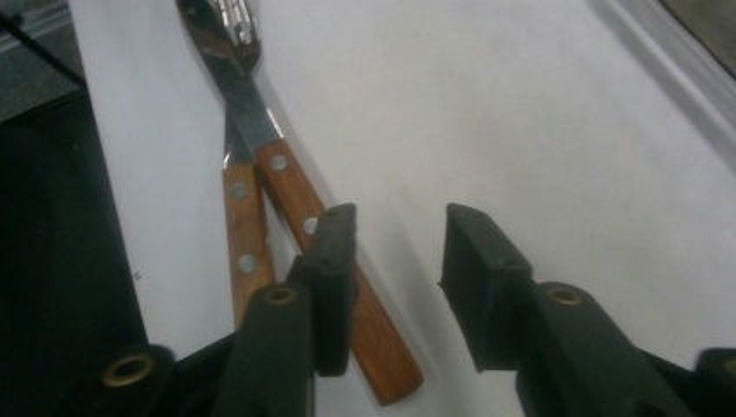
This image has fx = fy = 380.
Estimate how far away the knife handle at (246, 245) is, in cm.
12.7
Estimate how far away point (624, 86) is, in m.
0.151
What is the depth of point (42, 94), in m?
1.029
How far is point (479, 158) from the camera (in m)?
0.146
